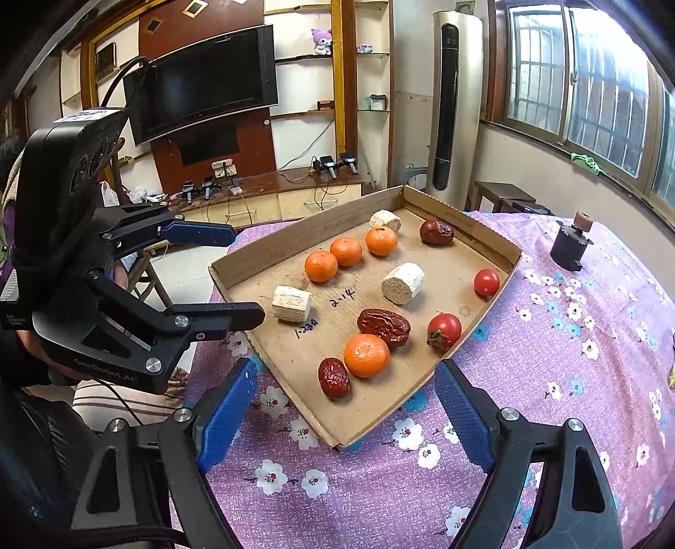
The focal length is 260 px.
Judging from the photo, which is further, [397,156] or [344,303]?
[397,156]

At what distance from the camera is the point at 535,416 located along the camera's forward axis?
0.517ft

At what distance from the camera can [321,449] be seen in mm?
155

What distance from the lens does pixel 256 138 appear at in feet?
5.56

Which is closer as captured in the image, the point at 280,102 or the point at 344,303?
the point at 344,303

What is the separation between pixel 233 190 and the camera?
1.65 metres

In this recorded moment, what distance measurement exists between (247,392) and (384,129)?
2.11 m

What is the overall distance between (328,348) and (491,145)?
2.07 meters

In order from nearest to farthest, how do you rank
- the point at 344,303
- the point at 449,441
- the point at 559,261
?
the point at 449,441, the point at 344,303, the point at 559,261

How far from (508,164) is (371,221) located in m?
1.76

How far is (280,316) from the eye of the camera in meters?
0.22

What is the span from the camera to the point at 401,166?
200.6 cm

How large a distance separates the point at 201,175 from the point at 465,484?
2.36 meters

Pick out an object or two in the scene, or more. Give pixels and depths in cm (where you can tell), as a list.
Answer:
- shallow cardboard tray [262,254]: 26.9 cm
- tan cap [583,221]

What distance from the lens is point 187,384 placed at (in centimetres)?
18.7

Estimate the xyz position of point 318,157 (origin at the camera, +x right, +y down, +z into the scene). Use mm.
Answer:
(-212, -1093, 1924)

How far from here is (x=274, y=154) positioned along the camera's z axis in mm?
1822

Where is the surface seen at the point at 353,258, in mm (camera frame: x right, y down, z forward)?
(9, -34, 271)
